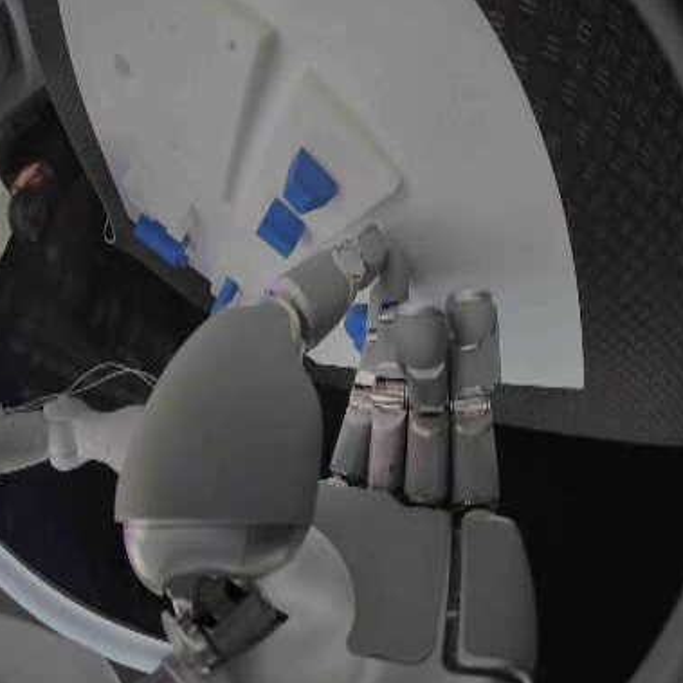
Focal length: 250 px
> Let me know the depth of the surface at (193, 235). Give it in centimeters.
23 centimeters
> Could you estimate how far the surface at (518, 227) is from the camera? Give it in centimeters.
8 centimeters
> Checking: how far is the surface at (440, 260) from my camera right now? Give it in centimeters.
12 centimeters
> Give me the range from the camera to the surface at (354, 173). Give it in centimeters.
9 centimeters
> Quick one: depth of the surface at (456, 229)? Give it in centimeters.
10 centimeters
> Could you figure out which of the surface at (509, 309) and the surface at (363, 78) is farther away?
The surface at (509, 309)
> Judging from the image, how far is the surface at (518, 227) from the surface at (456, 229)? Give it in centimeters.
3 centimeters
